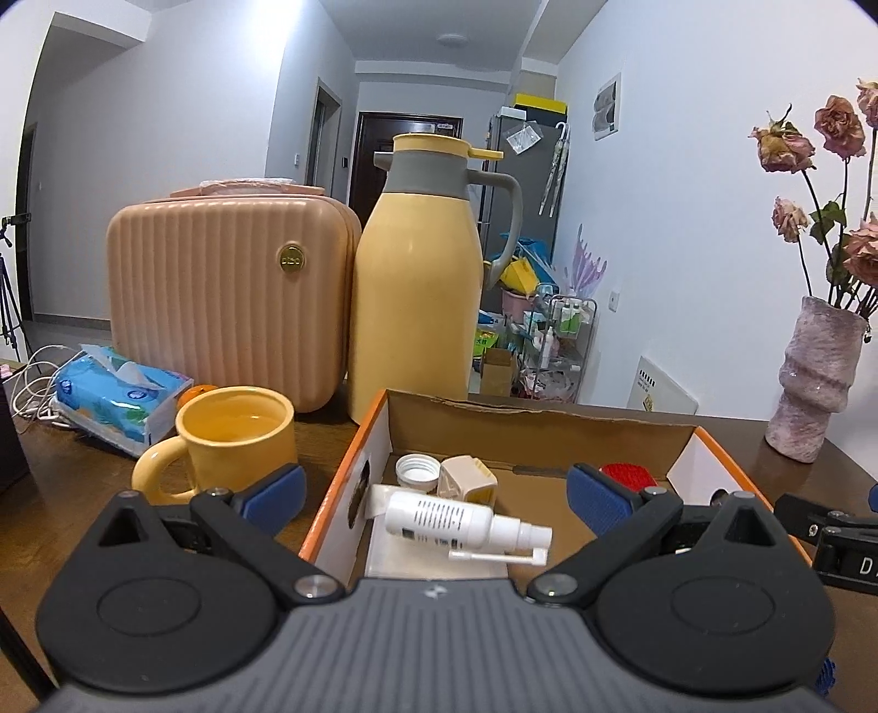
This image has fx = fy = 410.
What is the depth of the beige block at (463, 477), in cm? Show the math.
Actual span ≈ 4.6 cm
Opposite edges: (440, 473), (497, 485)
Span in pixels = √((497 − 440)² + (485 − 473)²) = 58 px
Distance from the camera = focal length × actual span ÷ span in pixels = 410 × 4.6 ÷ 58 = 32.5 cm
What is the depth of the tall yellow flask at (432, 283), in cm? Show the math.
Actual span ≈ 13.0 cm
Opposite edges: (354, 269), (481, 293)
Span in pixels = √((481 − 354)² + (293 − 269)²) = 129 px
Distance from the camera = focal length × actual span ÷ span in pixels = 410 × 13.0 ÷ 129 = 41.3 cm
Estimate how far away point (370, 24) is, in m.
2.621
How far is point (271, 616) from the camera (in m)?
0.049
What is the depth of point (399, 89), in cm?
379.0
